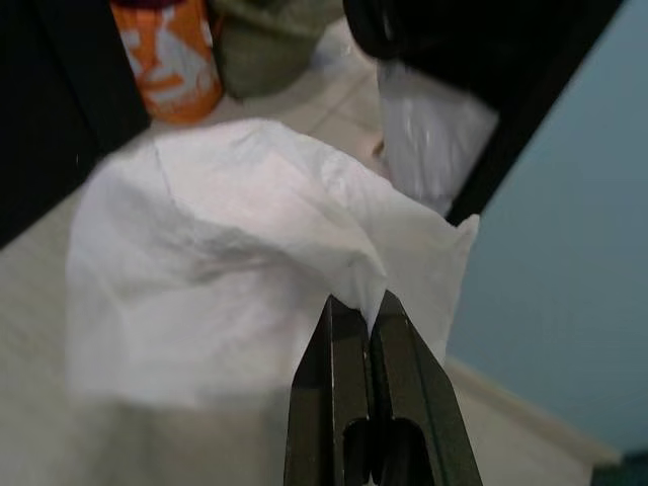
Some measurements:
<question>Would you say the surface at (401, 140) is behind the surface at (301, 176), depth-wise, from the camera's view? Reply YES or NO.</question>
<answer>YES</answer>
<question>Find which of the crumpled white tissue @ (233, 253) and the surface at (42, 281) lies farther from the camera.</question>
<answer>the surface at (42, 281)</answer>
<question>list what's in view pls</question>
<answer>Dark gripper jaws, a white tissue, an orange and white cylindrical item, a greenish bag-like item, a whitish plastic bag, black furniture-like shapes, a pale floor and a blue wall.</answer>
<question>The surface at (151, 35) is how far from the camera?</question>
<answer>34.9 inches</answer>
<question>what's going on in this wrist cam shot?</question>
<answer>A dark two-jaw gripper is pinching a thin white tissue-like sheet by one part and holding it up above a pale floor, with some blurry items behind it.</answer>
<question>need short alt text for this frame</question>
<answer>Dark gripper jaws holding a white tissue over a light-colored floor.</answer>
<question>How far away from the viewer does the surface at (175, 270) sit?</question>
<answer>5.0 inches</answer>
